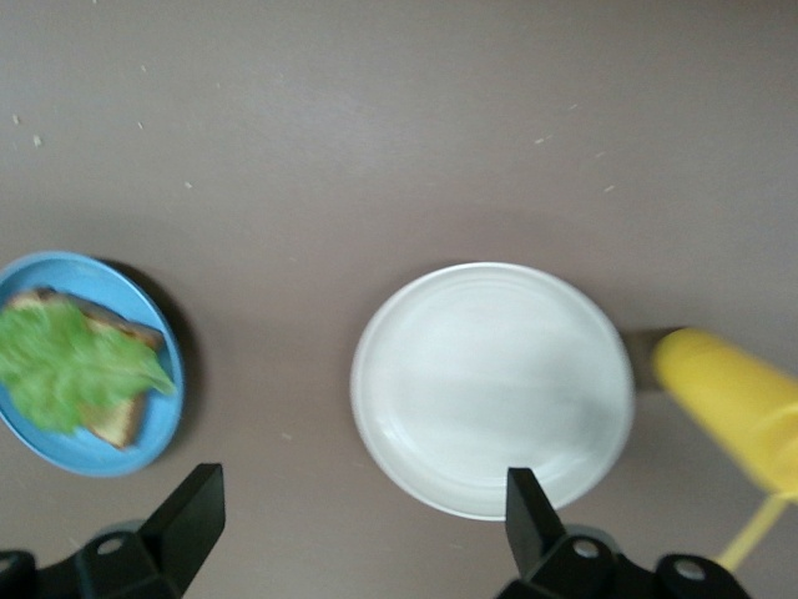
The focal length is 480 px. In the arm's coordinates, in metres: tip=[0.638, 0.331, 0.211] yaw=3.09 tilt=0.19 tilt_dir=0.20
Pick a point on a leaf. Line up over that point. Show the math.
Leaf: pixel (59, 365)
Going straight down, the gripper lands at: (434, 337)
Offset right in the picture: about -0.306 m
Offset up in the picture: about -0.025 m
Picture right, in the arm's axes = (cos(yaw), sin(yaw)) = (cos(3.09), sin(3.09)) = (-0.999, 0.052)
Picture up, in the arm's axes = (-sin(yaw), cos(yaw)) = (-0.052, -0.999)
Move = offset right * picture right + offset up * picture up = -0.306 * (-0.999, 0.052) + (-0.025) * (-0.052, -0.999) = (0.307, 0.009) m
Target = tip + move = (0.638, 0.331) + (0.307, 0.009) = (0.945, 0.340) m
Length of the move = sqrt(0.307^2 + 0.009^2) = 0.307 m
Lined up to begin with (within 0.02 m)? 0.307 >= 0.02, so no
